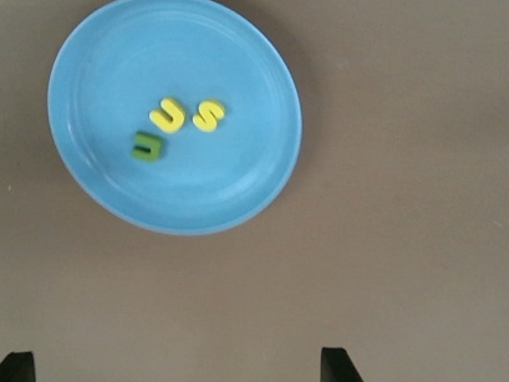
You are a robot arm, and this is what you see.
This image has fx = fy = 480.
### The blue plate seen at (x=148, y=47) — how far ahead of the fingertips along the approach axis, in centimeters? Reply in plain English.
Looks like 21.3 cm.

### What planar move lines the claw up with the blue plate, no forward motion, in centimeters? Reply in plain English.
Approximately 3.8 cm left and 14.3 cm up.

